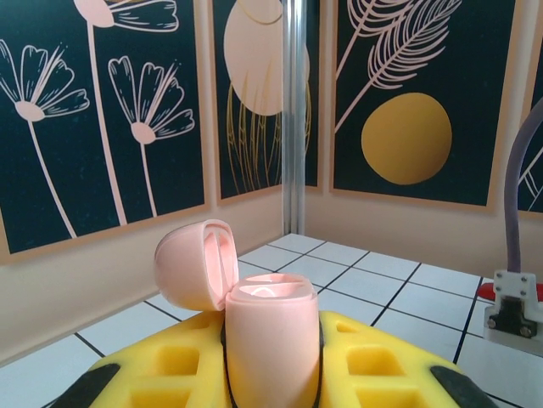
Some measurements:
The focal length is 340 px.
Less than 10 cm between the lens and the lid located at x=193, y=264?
Yes.
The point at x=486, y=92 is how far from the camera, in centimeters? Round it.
57 cm.
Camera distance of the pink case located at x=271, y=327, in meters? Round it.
0.07 m.
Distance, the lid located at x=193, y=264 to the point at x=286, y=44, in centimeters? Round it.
78 cm.
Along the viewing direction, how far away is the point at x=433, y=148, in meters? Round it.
0.64 m.
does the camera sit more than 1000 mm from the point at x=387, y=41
No.
